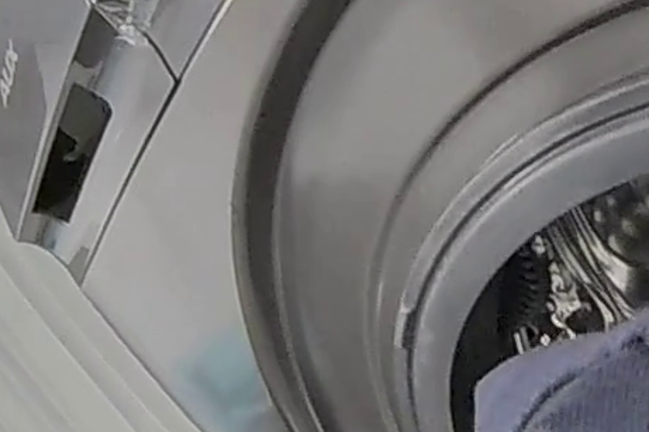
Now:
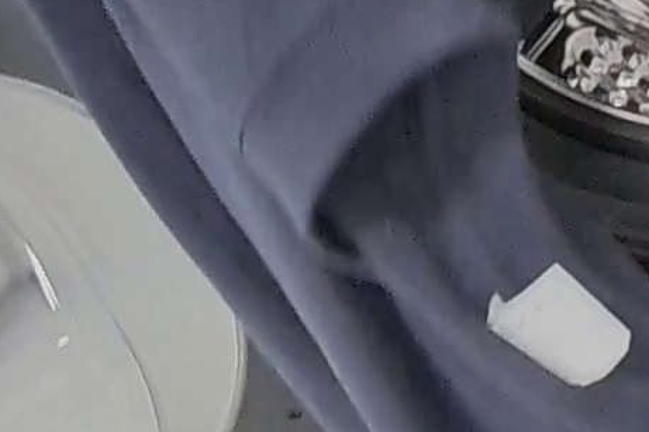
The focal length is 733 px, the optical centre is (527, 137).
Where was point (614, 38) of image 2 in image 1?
out of view
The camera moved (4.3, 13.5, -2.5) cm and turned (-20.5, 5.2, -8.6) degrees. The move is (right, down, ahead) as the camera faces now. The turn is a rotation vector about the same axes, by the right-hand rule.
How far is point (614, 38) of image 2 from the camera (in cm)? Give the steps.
Match in image 1: out of view, so can't triangulate
Depth by eye ≈ 62.8 cm
